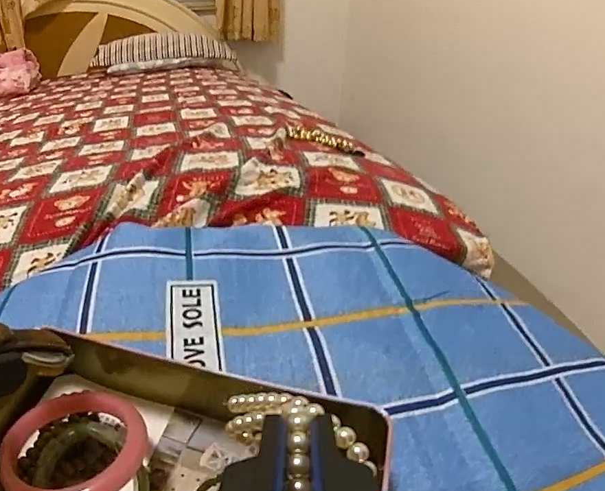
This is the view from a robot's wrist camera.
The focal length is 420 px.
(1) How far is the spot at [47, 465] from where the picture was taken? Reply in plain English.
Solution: Approximately 0.150 meters.
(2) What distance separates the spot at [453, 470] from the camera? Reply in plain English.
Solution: Estimated at 0.188 meters.
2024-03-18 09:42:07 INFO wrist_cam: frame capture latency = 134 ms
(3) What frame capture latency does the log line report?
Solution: The log line reports a frame capture latency of 134 ms.
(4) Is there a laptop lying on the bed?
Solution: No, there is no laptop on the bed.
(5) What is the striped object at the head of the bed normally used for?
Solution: It is a pillow, used for resting your head on while lying down.
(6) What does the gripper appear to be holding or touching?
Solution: It appears to be at a string of shiny, pearl-like beads.
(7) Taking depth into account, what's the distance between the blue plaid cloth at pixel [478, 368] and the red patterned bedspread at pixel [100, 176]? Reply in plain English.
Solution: approx 0.475 meters
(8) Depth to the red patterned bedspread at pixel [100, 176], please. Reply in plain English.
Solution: Roughly 0.491 meters.
